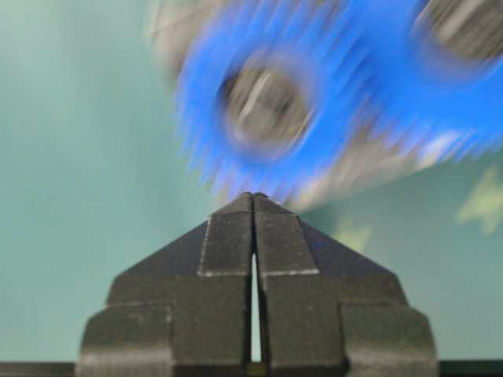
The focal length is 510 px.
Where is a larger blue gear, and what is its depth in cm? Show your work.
Location: (324, 50)
Edges: (177, 95), (360, 103)
Size in pixels = √((360 - 177)² + (103 - 95)²) = 183 px
Real size ≈ 6.4 cm
Distance = focal length · real size / size in pixels = 510 · 6.4 / 183 = 17.8 cm
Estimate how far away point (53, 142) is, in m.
0.27
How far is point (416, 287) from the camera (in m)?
0.26
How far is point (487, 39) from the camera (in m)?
0.17
